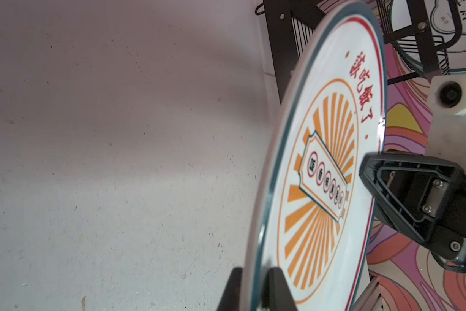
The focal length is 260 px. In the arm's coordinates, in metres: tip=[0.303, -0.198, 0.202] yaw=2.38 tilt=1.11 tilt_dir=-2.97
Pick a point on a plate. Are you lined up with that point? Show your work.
Plate: pixel (314, 203)
Going straight down, the gripper lands at: (78, 256)
Error right in the image ≈ 0.045 m
Error up in the image ≈ 0.030 m
Image right, in the arm's axes = (cos(yaw), sin(yaw)) = (cos(2.38), sin(2.38)) = (-0.724, 0.690)
Image up, in the arm's axes = (-sin(yaw), cos(yaw)) = (-0.690, -0.724)
Move = error right × image right + error up × image up = 0.045 × (-0.724, 0.690) + 0.030 × (-0.690, -0.724) = (-0.053, 0.009) m
New position = tip + move = (0.303, -0.198) + (-0.053, 0.009) = (0.250, -0.189) m
Length of the move = √((-0.053)² + 0.009²) = 0.054 m
Lined up (within 0.02 m)? 0.054 ≥ 0.02, so no
